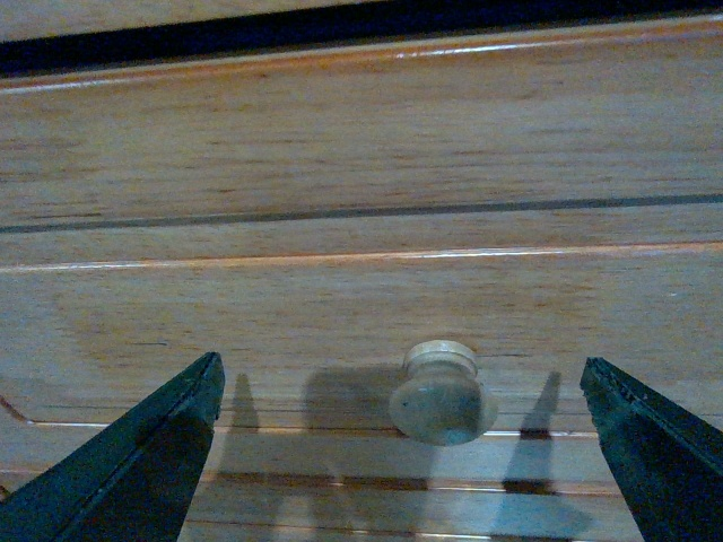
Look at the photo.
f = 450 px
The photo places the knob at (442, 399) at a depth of 4.2 in.
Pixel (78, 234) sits 4.0 in from the camera.
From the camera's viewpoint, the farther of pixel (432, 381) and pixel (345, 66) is pixel (432, 381).
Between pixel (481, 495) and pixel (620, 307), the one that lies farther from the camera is pixel (481, 495).
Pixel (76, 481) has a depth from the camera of 2.5 in.
